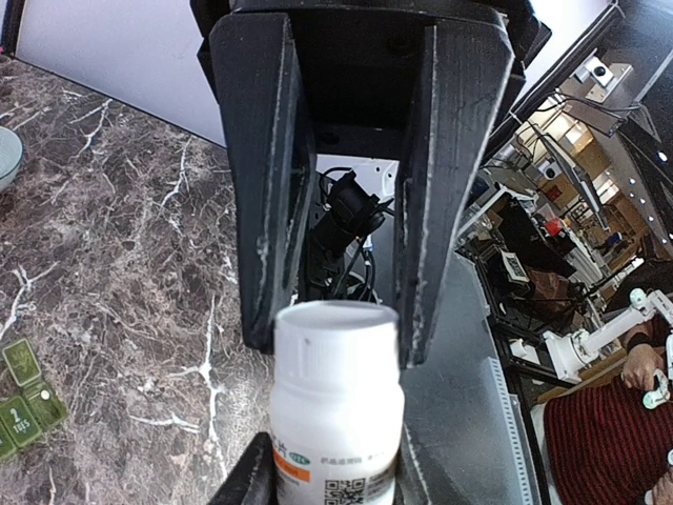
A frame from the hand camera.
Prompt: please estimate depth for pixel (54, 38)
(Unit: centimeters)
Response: Around 48.0 cm

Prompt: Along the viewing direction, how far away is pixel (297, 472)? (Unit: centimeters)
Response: Around 7.1 cm

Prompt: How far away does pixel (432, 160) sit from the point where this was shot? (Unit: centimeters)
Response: Around 7.0 cm

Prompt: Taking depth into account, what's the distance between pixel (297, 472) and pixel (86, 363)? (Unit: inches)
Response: Around 12.5 in

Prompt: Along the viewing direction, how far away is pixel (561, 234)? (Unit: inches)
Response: Around 131.0 in

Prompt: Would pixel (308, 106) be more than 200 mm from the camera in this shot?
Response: No

